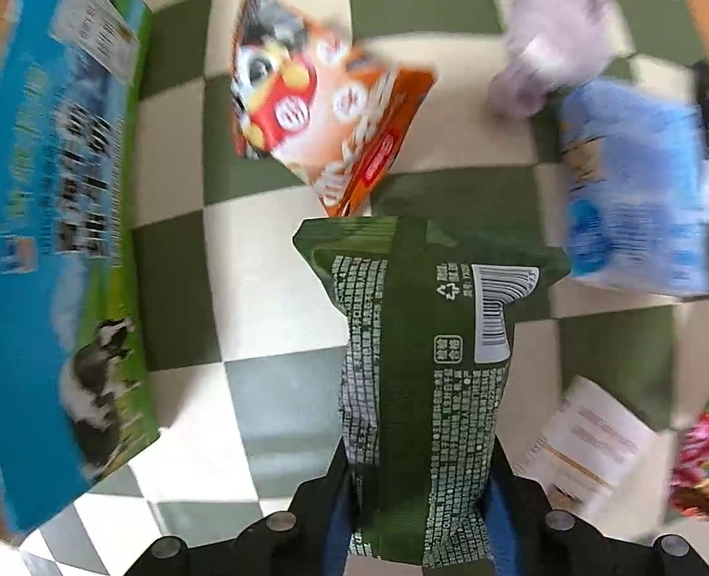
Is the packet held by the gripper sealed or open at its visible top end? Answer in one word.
Sealed

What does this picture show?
A black gripper holds a green packet above a green and white checkered surface, with an orange packet, a blue box with a cow on it and other items around it.

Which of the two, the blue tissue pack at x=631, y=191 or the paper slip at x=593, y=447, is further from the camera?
the paper slip

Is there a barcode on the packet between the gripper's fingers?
Yes, there is.

